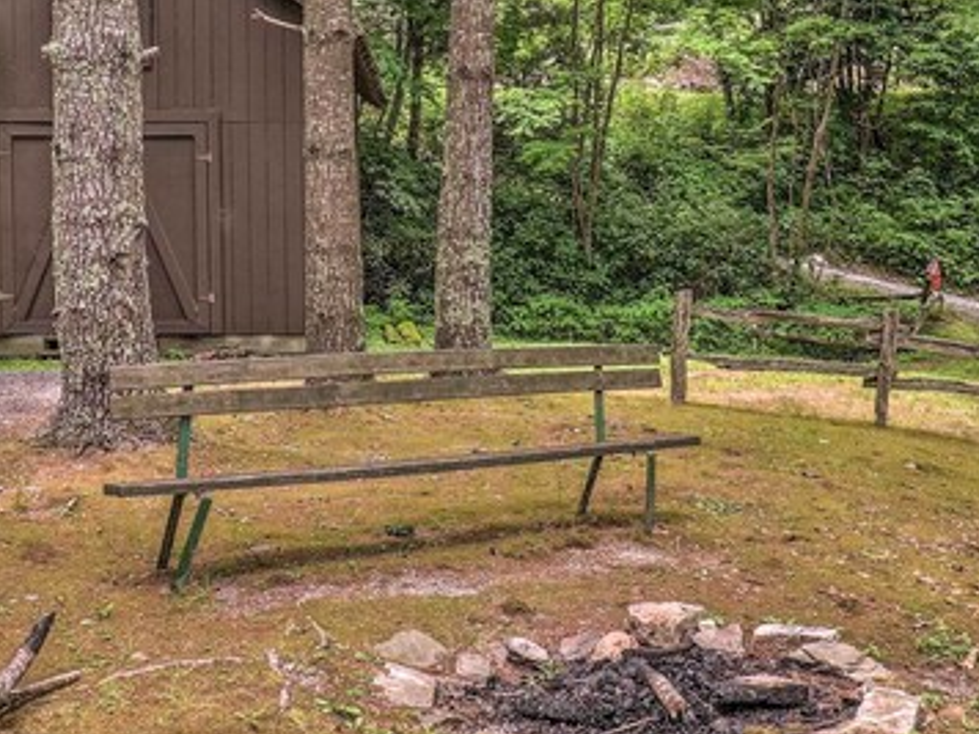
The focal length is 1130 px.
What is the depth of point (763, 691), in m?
4.08
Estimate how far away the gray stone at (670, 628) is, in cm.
463.1
